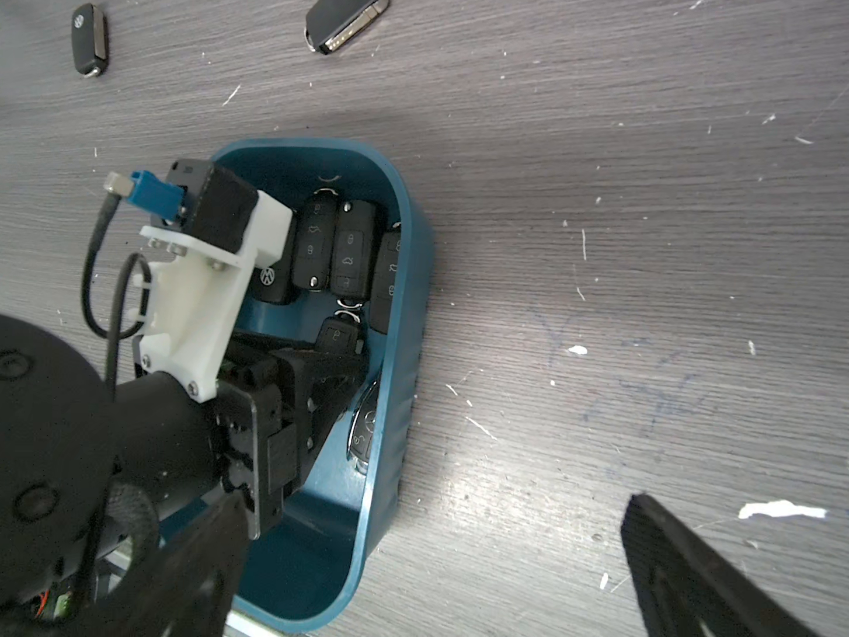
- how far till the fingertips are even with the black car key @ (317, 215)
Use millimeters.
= 197
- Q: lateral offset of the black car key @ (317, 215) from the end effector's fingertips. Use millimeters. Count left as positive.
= +91
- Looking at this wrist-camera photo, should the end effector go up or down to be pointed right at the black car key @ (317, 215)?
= up
